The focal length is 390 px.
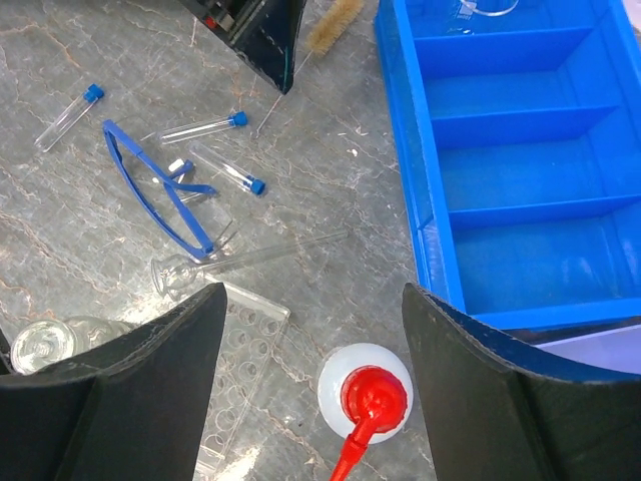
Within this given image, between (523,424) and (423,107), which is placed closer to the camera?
(523,424)

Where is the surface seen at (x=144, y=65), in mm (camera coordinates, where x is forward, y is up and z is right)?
(407, 184, -182)

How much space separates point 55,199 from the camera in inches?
14.42

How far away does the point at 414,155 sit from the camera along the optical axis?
13.34 inches

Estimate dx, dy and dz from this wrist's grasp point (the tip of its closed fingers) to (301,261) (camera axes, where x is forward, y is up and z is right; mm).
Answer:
(208, 3, -13)

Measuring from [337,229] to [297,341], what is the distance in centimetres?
10.6

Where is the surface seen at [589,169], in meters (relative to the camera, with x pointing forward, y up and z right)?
(0.373, 0.069, 0.260)

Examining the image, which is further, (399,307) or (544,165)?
(544,165)

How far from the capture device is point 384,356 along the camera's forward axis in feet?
0.784

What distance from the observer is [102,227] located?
360 mm

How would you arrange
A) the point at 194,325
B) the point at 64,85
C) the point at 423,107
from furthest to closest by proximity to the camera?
the point at 64,85 → the point at 423,107 → the point at 194,325

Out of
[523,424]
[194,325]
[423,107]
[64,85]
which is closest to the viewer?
[523,424]

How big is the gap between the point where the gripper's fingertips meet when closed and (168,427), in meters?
0.070

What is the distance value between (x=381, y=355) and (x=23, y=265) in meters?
0.328

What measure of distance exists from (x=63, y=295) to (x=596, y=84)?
51.9cm

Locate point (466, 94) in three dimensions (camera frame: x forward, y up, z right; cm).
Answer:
(40.1, 15.1, 15.2)

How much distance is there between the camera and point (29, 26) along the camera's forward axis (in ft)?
1.365

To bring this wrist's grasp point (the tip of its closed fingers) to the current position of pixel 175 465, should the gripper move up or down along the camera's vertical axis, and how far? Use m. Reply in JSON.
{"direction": "down", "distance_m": 0.035}

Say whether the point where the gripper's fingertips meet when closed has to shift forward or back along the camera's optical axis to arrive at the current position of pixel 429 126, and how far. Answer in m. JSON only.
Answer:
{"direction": "forward", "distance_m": 0.150}

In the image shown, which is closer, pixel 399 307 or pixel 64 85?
pixel 399 307

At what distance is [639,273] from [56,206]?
0.527 meters

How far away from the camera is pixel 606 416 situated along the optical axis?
0.049 meters

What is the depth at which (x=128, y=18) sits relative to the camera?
0.422m

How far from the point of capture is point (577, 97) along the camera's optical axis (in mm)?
384

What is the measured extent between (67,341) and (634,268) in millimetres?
447

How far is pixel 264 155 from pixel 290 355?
18.9 cm

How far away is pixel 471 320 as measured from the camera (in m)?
0.106
